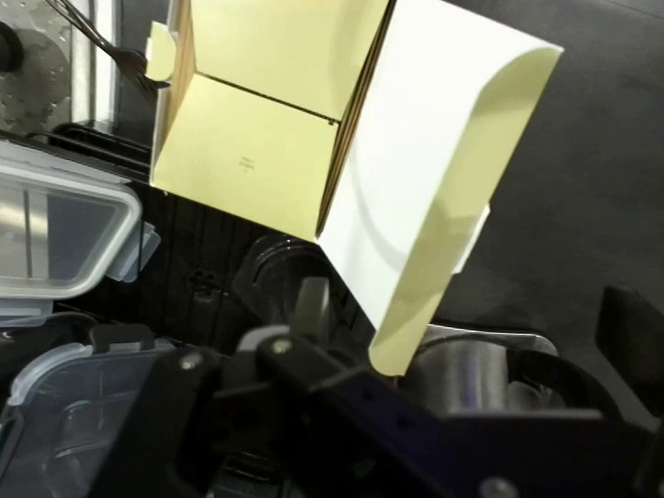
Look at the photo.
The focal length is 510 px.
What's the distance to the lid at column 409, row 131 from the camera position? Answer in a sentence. The depth of the lid at column 409, row 131 is 21.3 centimeters.
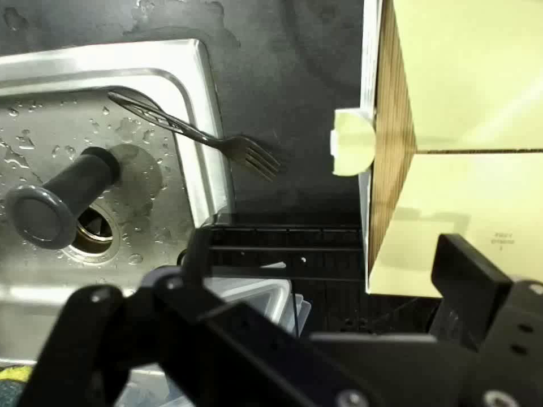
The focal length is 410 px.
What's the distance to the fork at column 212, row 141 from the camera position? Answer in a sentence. The depth of the fork at column 212, row 141 is 34.3 centimeters.
